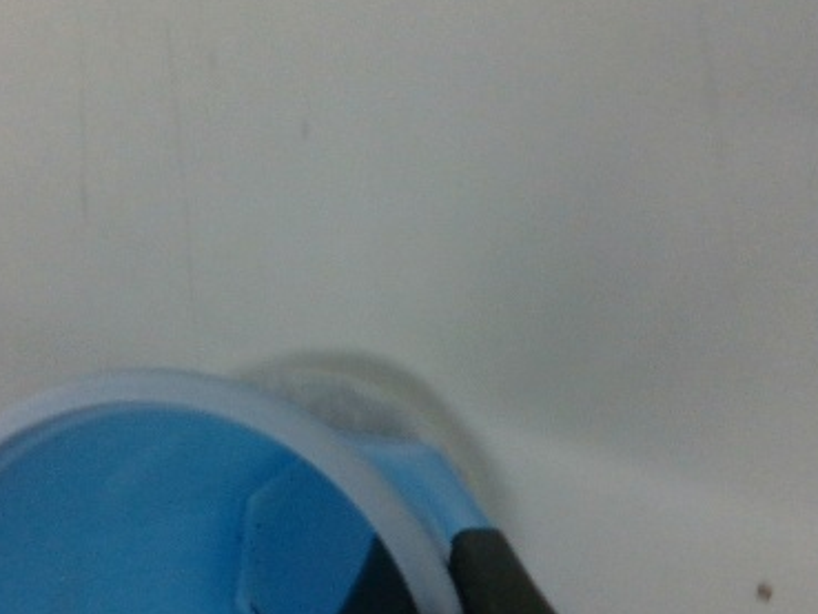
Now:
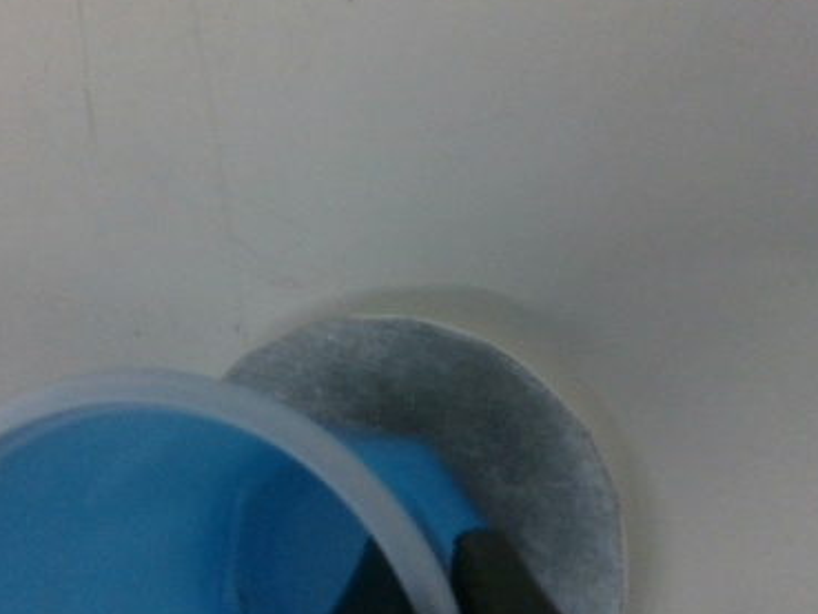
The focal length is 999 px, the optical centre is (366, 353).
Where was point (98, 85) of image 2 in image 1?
[92, 168]
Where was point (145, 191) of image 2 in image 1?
[124, 258]
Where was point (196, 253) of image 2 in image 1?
[163, 312]
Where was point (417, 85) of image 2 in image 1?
[351, 197]
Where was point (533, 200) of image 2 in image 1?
[434, 295]
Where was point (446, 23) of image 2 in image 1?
[377, 151]
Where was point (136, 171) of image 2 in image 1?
[118, 242]
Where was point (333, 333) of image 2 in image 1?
[271, 386]
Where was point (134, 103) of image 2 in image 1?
[120, 186]
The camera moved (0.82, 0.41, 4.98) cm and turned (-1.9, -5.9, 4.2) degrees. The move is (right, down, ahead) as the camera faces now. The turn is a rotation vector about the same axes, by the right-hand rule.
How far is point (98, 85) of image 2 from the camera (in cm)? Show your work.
In image 1: (92, 168)
Lens distortion: small
Without the rotation = (92, 168) rotated by (1.9, 5.9, -4.2) degrees = (185, 155)
Disparity in x = 185 - 98 = 87 px
Pixels from centre = 185 - 366 = -181 px
Depth = (focal length · move right - pixels from centre · move ahead) / disparity = (999 · 0.82 - (-181) · 4.98) / 87 = (819.18 - (-901.38)) / 87 = 1720.56 / 87 = 19.8 cm
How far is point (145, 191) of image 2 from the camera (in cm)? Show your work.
In image 1: (124, 258)
Lens distortion: small
Without the rotation = (124, 258) rotated by (1.9, 5.9, -4.2) degrees = (223, 241)
Disparity in x = 223 - 145 = 78 px
Pixels from centre = 223 - 366 = -143 px
Depth = (focal length · move right - pixels from centre · move ahead) / disparity = (999 · 0.82 - (-143) · 4.98) / 78 = (819.18 - (-712.14)) / 78 = 1531.32 / 78 = 19.6 cm
